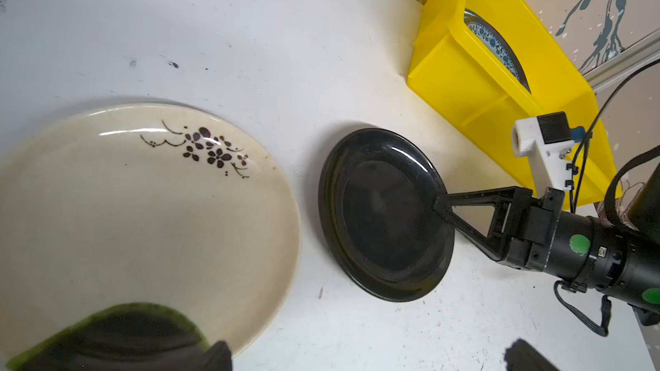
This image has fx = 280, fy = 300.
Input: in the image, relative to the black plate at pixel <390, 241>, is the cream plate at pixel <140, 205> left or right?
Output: left
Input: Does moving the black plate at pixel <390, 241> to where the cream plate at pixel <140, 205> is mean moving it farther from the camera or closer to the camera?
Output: closer
